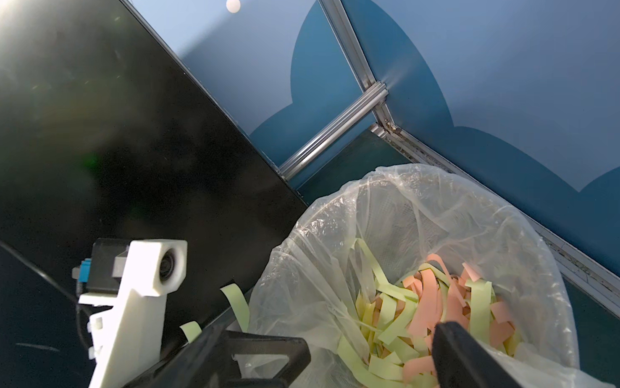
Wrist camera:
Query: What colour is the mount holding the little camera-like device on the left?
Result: White.
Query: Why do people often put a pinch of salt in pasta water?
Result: Salting the water seasons the pasta as it cooks, giving it more flavour.
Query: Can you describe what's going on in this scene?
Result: A gripper is positioned over a round bin lined with a clear plastic bag, which holds a pile of colourful strips. A large black panel and a small camera-like device in a white mount are on the left. Blue walls with a curved pattern and metal framing stand behind.
Query: What is the depth value of pixel (100, 329) in meters?
Result: I'd say 0.176 m.
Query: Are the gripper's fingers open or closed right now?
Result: They look open.
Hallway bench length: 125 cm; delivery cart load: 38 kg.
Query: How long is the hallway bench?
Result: The hallway bench is 125 cm long.
